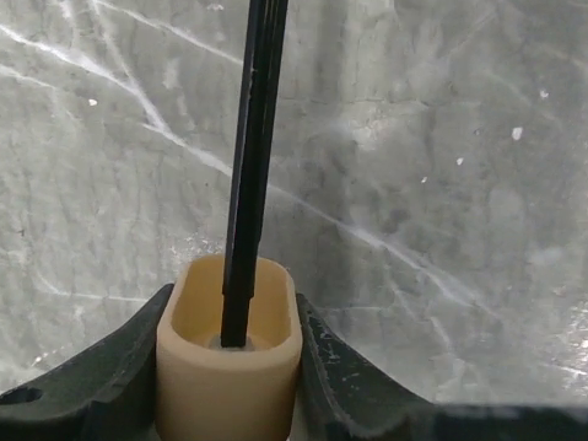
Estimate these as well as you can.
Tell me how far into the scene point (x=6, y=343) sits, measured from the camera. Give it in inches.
7.8 in from the camera.
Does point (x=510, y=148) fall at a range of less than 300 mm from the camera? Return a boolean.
True
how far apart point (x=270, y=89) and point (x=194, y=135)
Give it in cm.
approx 6.1 cm
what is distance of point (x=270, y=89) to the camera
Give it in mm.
107 mm, roughly.
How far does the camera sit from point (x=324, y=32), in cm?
Approximately 14.8 cm.
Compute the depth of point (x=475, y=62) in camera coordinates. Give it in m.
The camera is 0.141 m from point (x=475, y=62).
